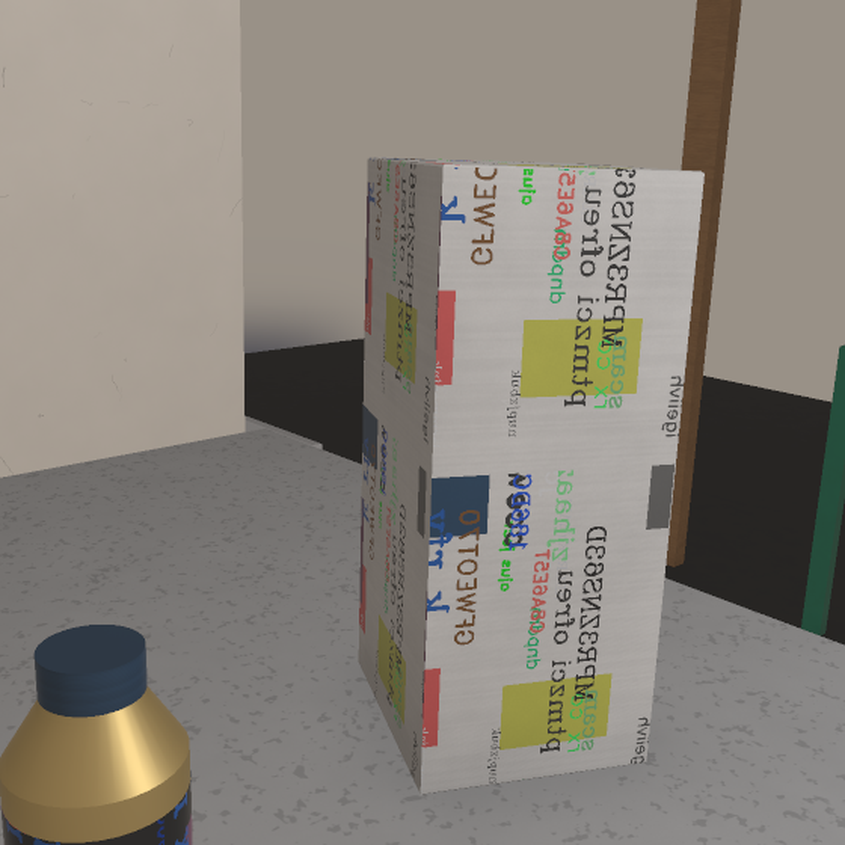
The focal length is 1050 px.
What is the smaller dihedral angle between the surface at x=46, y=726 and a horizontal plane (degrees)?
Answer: 58°
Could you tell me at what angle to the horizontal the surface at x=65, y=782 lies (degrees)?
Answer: 58°
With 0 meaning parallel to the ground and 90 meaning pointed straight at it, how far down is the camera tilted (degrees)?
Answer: 15°
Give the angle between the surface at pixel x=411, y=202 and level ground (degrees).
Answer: 90°
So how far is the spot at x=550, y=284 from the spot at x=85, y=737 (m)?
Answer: 0.21 m
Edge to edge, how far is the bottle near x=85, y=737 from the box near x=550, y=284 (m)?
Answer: 0.11 m
